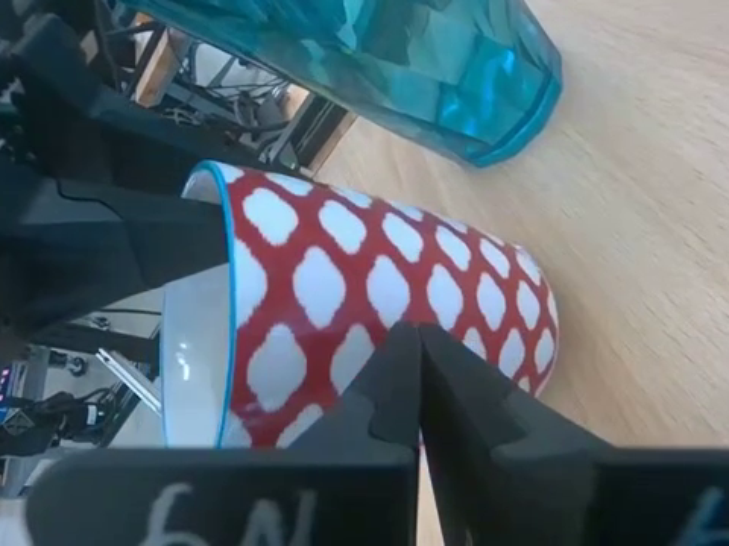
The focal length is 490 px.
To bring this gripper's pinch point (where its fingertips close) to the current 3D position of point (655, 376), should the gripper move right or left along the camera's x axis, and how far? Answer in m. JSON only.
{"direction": "right", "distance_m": 0.075}

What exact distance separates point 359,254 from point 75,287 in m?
0.082

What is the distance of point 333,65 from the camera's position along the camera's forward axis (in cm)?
16.3

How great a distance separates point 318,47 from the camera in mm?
156

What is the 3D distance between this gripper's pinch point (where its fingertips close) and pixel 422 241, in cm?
3.1

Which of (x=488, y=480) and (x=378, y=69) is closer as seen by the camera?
(x=488, y=480)

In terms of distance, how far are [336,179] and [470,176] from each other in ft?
0.359

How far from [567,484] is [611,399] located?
0.411ft

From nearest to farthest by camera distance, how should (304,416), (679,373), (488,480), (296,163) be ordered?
1. (488,480)
2. (304,416)
3. (679,373)
4. (296,163)

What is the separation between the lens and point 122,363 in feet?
2.533

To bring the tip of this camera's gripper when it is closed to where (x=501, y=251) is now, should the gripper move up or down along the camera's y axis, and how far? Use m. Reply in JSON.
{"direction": "up", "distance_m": 0.025}

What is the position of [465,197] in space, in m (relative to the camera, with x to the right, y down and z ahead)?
(0.046, -0.034, 0.225)

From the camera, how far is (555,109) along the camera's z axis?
200mm

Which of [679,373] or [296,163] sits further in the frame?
[296,163]

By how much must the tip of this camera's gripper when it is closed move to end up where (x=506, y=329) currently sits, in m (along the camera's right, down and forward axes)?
(0.027, -0.003, 0.026)

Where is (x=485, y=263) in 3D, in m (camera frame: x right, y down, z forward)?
(0.033, -0.003, 0.137)

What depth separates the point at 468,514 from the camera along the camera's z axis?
0.069m

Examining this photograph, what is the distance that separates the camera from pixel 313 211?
112 millimetres

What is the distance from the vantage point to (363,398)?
73 mm

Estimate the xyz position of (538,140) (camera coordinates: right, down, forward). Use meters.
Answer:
(0.071, -0.055, 0.203)

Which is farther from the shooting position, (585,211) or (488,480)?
(585,211)

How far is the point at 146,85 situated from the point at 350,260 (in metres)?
1.966

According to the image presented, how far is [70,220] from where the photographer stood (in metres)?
0.123

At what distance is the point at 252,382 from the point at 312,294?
0.82 inches

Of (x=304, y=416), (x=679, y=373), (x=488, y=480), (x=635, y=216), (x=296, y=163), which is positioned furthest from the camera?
(x=296, y=163)

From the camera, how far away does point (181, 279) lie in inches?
6.08

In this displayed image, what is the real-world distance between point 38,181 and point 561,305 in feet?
0.534
